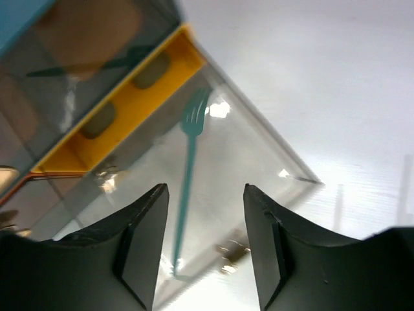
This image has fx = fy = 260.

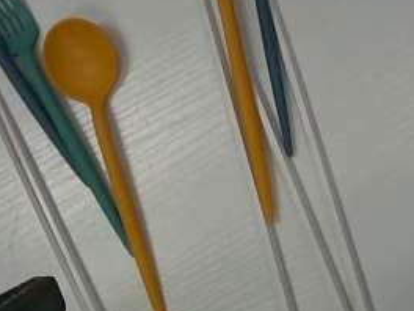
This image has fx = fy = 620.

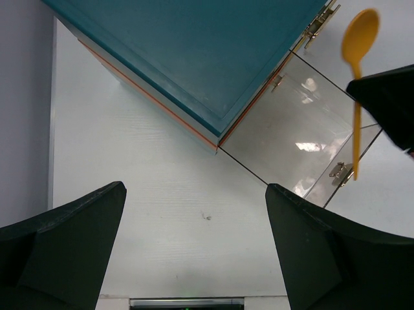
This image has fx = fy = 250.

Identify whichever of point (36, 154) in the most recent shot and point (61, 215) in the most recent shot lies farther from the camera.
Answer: Point (36, 154) in the most recent shot.
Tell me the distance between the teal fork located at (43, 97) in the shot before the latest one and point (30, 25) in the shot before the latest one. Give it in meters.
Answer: About 0.042 m.
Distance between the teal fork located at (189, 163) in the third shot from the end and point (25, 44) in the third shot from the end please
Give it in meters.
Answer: About 0.227 m.
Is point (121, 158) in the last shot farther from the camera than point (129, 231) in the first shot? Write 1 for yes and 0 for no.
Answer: 1
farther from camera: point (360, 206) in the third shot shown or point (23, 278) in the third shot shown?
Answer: Point (360, 206) in the third shot shown.
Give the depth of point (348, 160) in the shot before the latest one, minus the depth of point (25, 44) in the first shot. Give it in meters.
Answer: 0.188 m.
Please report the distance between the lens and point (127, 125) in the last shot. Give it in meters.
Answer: About 0.471 m.
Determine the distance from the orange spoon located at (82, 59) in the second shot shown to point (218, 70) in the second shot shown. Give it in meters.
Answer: About 0.074 m.
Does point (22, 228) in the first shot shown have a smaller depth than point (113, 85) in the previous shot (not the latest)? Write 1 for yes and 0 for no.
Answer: 1
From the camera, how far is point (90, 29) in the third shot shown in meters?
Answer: About 0.234 m.
